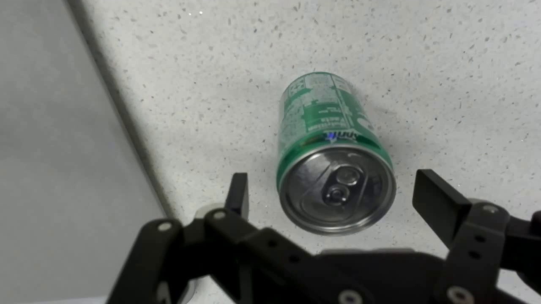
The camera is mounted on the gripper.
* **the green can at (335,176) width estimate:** 1.9 in
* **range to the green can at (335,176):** 5.5 in
